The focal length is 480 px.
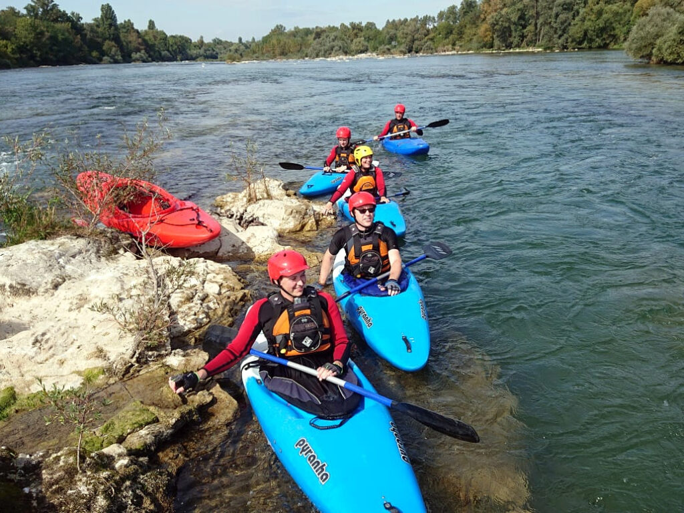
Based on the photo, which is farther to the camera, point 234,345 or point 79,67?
point 79,67

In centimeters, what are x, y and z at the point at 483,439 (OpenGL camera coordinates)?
(108, -139, -364)

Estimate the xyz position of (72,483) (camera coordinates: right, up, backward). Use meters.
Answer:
(-1.61, -1.36, -2.86)

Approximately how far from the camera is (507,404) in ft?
13.1

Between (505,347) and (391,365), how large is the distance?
46.1 inches

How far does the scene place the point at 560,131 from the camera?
12766mm

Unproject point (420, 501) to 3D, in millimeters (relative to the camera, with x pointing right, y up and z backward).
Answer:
(470, -1467, -2877)

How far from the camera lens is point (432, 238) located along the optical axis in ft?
24.2

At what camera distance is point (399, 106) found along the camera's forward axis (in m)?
11.5

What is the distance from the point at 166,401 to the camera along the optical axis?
3.73 metres

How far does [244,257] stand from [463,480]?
446 centimetres

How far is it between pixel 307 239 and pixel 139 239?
245cm

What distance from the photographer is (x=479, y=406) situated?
3953 mm

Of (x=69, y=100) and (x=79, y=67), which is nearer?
(x=69, y=100)

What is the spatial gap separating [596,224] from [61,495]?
23.9ft

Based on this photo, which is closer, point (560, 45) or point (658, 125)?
point (658, 125)

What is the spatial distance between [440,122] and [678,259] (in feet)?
24.0

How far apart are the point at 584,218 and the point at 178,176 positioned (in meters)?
8.40

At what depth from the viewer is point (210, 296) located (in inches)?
212

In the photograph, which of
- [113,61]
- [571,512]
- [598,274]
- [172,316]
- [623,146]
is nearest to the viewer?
[571,512]

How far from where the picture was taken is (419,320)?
4.68m

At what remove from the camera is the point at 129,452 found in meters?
3.22

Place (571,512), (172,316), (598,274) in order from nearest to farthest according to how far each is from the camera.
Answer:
(571,512)
(172,316)
(598,274)
